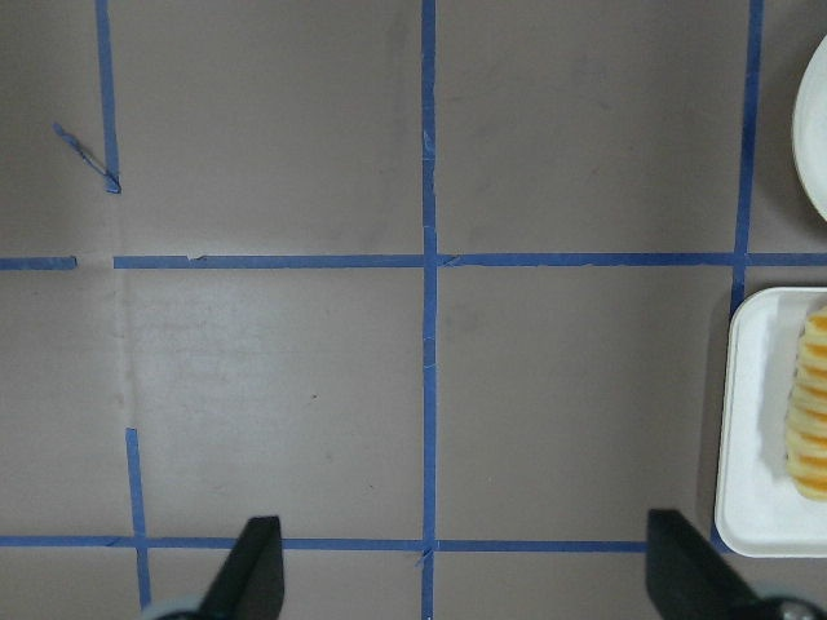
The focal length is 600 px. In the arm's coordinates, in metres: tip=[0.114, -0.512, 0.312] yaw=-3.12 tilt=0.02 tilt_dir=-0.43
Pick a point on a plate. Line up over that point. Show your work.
Plate: at (765, 519)
Going straight down, the gripper lands at: (443, 347)
Error right in the picture ≈ 0.261 m
Error up in the picture ≈ -0.150 m
Picture right, in the arm's axes = (cos(yaw), sin(yaw)) = (cos(-3.12), sin(-3.12)) = (-1.000, -0.022)
Picture up, in the arm's axes = (-sin(yaw), cos(yaw)) = (0.022, -1.000)
Move = error right × picture right + error up × picture up = 0.261 × (-1.000, -0.022) + (-0.150) × (0.022, -1.000) = (-0.264, 0.144) m
Target = tip + move = (0.114, -0.512) + (-0.264, 0.144) = (-0.150, -0.368) m
Length of the move = √((-0.264)² + 0.144²) = 0.301 m
Lined up already (within 0.02 m)? 0.301 ≥ 0.02, so no
